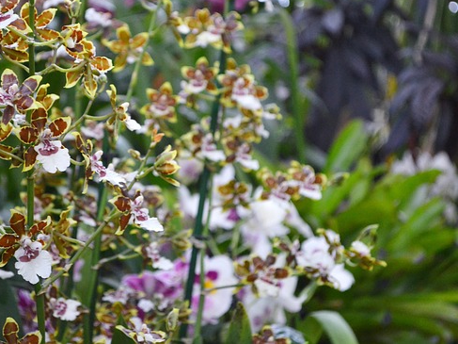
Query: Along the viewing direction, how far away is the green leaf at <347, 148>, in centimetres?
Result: about 154 centimetres
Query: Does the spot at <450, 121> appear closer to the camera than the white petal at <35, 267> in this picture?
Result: no
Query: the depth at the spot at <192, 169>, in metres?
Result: about 1.26 metres
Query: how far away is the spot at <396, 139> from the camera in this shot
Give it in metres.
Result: about 1.77 metres
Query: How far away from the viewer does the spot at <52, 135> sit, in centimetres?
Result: about 77 centimetres
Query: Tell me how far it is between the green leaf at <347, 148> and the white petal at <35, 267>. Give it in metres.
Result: about 0.87 metres
